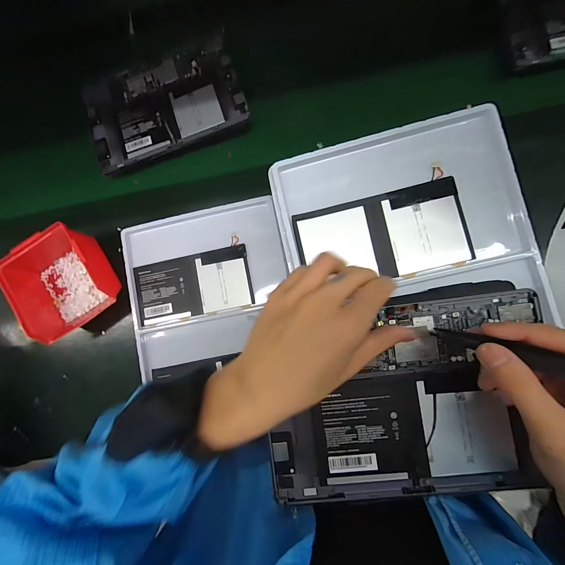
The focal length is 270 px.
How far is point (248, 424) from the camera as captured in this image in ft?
0.643

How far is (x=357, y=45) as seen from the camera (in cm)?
45.9

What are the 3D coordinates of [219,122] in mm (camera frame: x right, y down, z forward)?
(-99, -251, 431)

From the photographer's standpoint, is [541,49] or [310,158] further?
[541,49]

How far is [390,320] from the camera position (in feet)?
0.850

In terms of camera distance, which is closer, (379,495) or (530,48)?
(379,495)

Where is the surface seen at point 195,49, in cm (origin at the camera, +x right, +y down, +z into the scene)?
(-14.1, -37.8, 44.4)

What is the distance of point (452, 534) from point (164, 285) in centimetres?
41.3

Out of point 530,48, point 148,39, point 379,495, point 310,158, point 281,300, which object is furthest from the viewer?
point 148,39

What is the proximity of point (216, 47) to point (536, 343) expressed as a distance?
22.23 inches

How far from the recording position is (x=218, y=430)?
0.198m

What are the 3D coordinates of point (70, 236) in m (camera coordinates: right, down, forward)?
(-0.292, -0.063, 0.378)

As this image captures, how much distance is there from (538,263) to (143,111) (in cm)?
56.9

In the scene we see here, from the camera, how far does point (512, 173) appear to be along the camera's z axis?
10.87 inches

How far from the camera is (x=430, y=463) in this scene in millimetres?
247

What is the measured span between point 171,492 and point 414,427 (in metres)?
0.211

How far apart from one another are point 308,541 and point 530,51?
0.641m

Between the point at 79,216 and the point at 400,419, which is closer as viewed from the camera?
the point at 400,419

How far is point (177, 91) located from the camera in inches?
17.30

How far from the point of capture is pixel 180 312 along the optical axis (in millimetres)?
410

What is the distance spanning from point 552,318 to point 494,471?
155mm

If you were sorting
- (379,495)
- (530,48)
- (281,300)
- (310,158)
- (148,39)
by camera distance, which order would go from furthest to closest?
(148,39), (530,48), (310,158), (379,495), (281,300)

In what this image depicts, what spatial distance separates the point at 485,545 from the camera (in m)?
0.188
